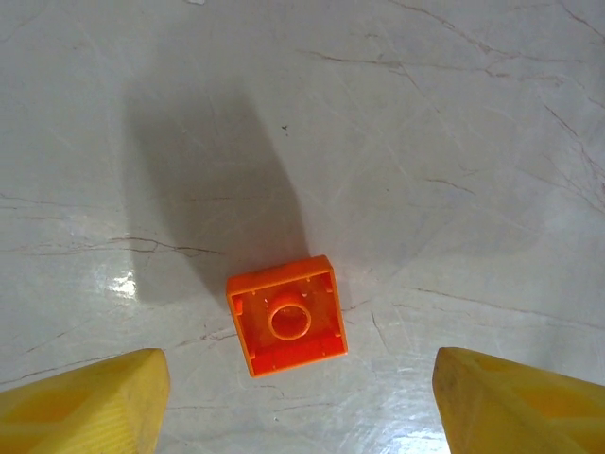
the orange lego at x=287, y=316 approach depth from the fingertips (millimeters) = 23
